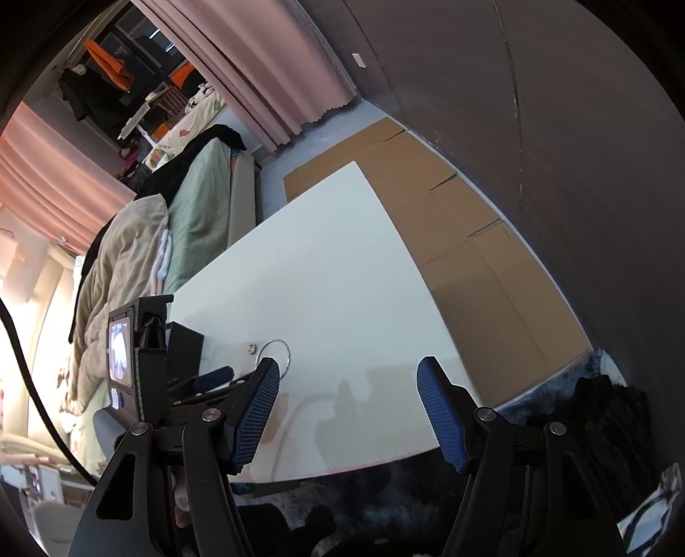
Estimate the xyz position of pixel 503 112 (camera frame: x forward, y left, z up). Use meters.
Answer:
(0.376, -0.325, 0.378)

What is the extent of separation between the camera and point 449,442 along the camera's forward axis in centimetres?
7.3

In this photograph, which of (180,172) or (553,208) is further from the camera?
(180,172)

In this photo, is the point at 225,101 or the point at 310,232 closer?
the point at 310,232

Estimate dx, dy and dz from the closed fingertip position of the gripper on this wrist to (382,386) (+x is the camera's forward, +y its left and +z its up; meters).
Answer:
(0.076, -0.028, -0.038)

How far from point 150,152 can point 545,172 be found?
2.20 m

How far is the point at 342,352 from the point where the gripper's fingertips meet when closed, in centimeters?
11.0

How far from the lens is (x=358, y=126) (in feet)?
4.15

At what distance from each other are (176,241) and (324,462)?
2.310ft

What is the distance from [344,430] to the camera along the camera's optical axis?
0.664 ft

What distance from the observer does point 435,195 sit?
2.721 feet

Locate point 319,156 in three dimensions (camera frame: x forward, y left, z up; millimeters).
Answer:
(1298, 145, 752)

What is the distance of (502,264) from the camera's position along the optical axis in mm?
626

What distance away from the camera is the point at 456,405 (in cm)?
8.0

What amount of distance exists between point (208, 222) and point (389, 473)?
89.1cm

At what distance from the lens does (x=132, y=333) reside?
126 millimetres

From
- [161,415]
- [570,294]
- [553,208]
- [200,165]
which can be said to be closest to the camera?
[161,415]

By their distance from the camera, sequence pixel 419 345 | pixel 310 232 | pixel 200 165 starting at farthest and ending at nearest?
pixel 200 165 → pixel 310 232 → pixel 419 345

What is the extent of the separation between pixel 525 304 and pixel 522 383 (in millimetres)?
196

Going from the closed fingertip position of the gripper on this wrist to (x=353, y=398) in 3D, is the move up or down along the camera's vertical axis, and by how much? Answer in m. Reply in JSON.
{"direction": "down", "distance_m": 0.051}

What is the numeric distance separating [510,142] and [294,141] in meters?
1.52

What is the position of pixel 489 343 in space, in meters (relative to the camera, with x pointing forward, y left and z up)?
(0.570, -0.348, -0.118)

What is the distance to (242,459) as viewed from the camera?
0.204 ft

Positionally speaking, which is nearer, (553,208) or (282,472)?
(282,472)

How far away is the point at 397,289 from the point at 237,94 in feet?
5.29

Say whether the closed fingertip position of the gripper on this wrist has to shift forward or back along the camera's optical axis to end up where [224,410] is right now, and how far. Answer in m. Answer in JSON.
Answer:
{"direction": "back", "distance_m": 0.056}

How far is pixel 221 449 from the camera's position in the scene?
5.9 cm
